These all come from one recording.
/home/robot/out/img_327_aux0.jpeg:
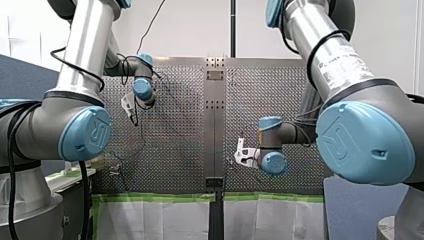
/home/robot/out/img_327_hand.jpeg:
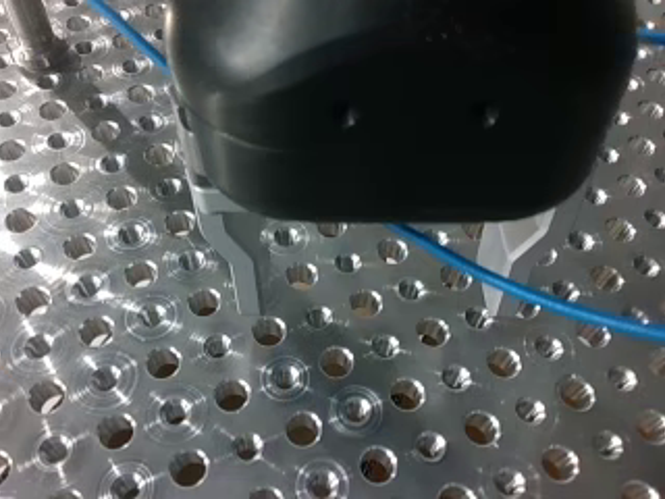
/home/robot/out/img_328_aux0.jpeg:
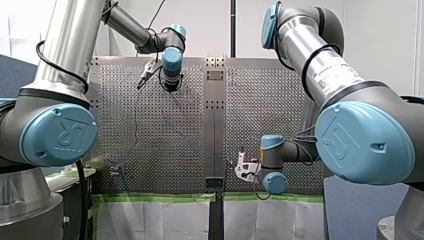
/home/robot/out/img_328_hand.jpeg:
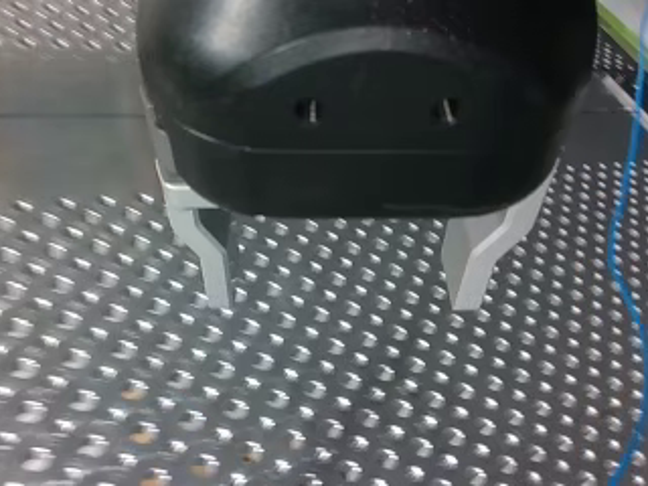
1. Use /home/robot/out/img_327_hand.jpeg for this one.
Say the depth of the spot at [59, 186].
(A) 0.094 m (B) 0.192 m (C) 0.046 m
(B) 0.192 m
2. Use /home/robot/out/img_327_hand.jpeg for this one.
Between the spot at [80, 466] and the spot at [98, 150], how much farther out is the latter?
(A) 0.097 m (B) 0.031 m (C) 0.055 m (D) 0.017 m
(C) 0.055 m
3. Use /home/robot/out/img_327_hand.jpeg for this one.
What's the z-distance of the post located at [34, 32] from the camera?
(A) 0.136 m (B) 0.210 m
(B) 0.210 m
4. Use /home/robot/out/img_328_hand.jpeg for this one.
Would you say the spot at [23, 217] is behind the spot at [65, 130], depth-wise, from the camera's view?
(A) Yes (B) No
(B) No
